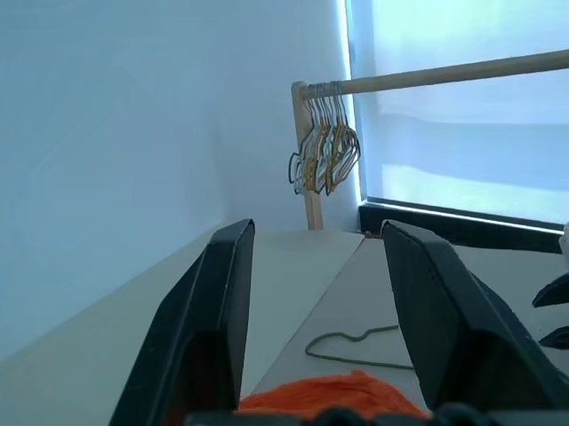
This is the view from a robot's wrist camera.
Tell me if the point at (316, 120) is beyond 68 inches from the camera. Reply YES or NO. NO
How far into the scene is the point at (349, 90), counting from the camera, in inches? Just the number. 30.8
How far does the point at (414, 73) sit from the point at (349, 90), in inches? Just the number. 5.7
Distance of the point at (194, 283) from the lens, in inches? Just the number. 2.7
